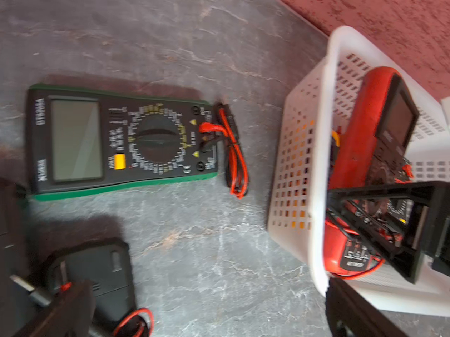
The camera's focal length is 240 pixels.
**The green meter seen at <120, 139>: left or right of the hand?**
left

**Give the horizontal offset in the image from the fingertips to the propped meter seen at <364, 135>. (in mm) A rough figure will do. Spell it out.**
right: one hundred forty-four millimetres

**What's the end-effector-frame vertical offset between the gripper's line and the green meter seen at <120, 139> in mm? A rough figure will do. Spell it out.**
up: four millimetres

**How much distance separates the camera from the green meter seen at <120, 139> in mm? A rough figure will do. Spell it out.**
two hundred thirteen millimetres

